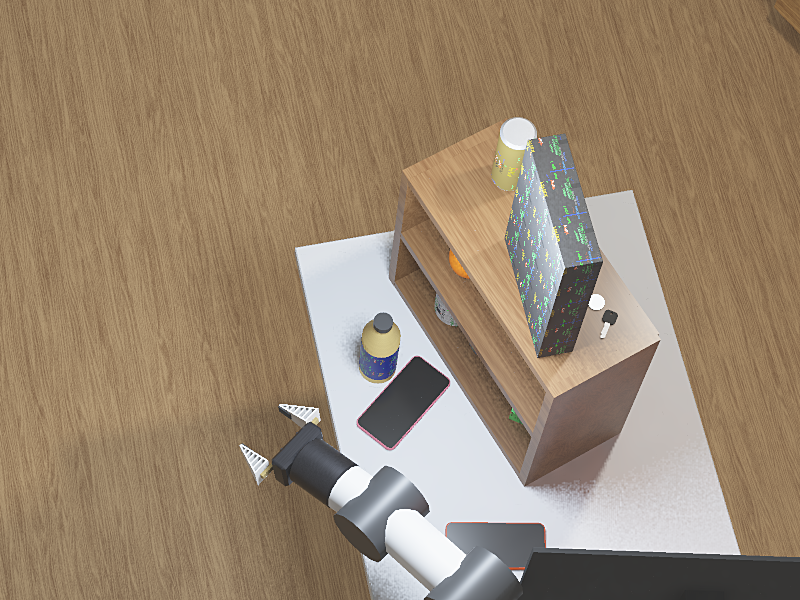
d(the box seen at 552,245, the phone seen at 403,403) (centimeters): 65
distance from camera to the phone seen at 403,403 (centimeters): 333
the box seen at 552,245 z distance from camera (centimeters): 275
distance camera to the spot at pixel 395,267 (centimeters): 336
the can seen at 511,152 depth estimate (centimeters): 298
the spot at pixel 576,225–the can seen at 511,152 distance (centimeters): 28
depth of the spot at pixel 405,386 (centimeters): 334
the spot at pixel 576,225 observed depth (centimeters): 274
